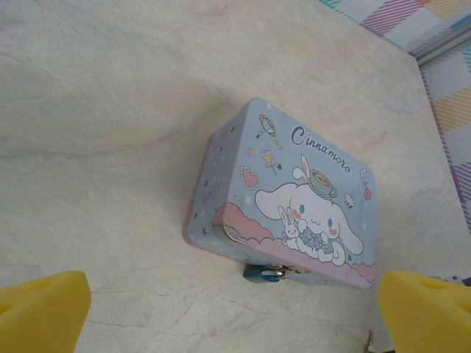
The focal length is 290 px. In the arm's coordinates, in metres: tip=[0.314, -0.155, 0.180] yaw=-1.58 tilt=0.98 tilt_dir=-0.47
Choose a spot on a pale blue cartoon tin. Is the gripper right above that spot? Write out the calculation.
Pale blue cartoon tin: pixel (282, 198)
Where the gripper would land: (114, 291)
Offset right in the image: about 0.102 m
Offset up in the image: about 0.071 m
Image right, in the arm's axes = (cos(yaw), sin(yaw)) = (cos(-1.58), sin(-1.58)) = (-0.009, -1.000)
Image up, in the arm's axes = (-sin(yaw), cos(yaw)) = (1.000, -0.009)
Move = offset right * image right + offset up * image up = 0.102 * (-0.009, -1.000) + 0.071 * (1.000, -0.009) = (0.070, -0.103) m
New position = tip + move = (0.314, -0.155) + (0.070, -0.103) = (0.384, -0.258) m
Distance to move = sqrt(0.070^2 + (-0.103)^2) = 0.125 m
Lined up (within 0.02 m)? 0.125 >= 0.02, so no
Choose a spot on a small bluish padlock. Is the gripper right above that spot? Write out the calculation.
Small bluish padlock: pixel (259, 275)
Where the gripper would land: (114, 291)
Offset right in the image: about 0.119 m
Offset up in the image: about 0.014 m
Image right, in the arm's axes = (cos(yaw), sin(yaw)) = (cos(-1.58), sin(-1.58)) = (-0.009, -1.000)
Image up, in the arm's axes = (-sin(yaw), cos(yaw)) = (1.000, -0.009)
Move = offset right * image right + offset up * image up = 0.119 * (-0.009, -1.000) + 0.014 * (1.000, -0.009) = (0.013, -0.119) m
New position = tip + move = (0.314, -0.155) + (0.013, -0.119) = (0.327, -0.274) m
Distance to move = sqrt(0.013^2 + (-0.119)^2) = 0.120 m
Lined up (within 0.02 m)? 0.120 >= 0.02, so no
